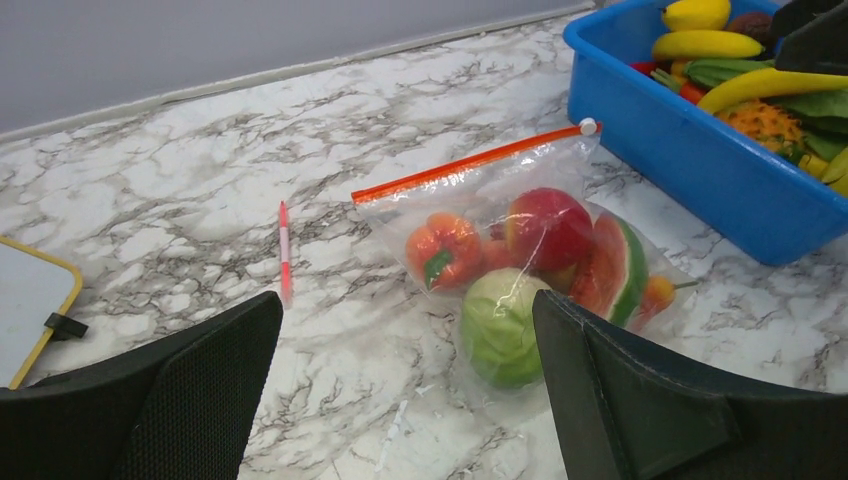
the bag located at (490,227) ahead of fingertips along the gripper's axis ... 17.8 cm
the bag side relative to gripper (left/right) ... right
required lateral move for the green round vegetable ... right
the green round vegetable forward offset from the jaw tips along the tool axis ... 8.6 cm
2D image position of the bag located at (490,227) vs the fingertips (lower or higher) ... higher
